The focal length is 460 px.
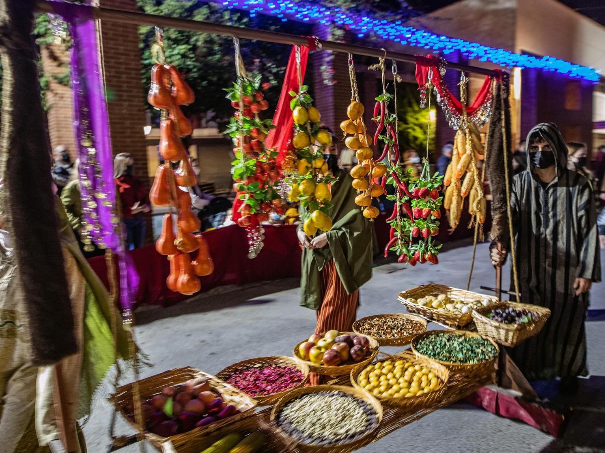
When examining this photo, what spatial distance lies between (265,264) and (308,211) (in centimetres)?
473

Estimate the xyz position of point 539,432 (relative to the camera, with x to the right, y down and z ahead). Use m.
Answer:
(1.66, 1.44, 3.23)

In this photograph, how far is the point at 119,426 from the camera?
140 inches

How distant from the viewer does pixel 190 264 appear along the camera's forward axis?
2067 mm

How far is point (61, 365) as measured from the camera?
6.76 ft

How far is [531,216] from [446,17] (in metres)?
12.9

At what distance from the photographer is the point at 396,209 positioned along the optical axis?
3263 mm

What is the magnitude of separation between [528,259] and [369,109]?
9003 mm

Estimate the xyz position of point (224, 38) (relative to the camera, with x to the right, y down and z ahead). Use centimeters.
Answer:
(-166, -404, 984)

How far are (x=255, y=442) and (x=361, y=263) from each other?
156 centimetres

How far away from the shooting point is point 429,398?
2505 mm

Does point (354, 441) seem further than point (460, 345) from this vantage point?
No

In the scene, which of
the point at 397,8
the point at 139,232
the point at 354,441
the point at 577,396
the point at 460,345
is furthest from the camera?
the point at 397,8

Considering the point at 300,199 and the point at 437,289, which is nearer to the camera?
the point at 300,199

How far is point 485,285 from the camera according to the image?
22.4 feet

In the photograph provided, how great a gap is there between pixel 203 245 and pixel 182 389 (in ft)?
2.71

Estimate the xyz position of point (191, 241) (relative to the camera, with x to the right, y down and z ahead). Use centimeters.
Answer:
(-48, 6, 202)

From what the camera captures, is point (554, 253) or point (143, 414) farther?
point (554, 253)

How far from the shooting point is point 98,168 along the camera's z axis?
1.84 m

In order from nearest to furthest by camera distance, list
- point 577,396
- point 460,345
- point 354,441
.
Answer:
1. point 354,441
2. point 460,345
3. point 577,396

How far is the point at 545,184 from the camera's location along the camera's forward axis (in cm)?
356

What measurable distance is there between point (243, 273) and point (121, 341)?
4.79 m

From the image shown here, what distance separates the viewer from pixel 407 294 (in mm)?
3826
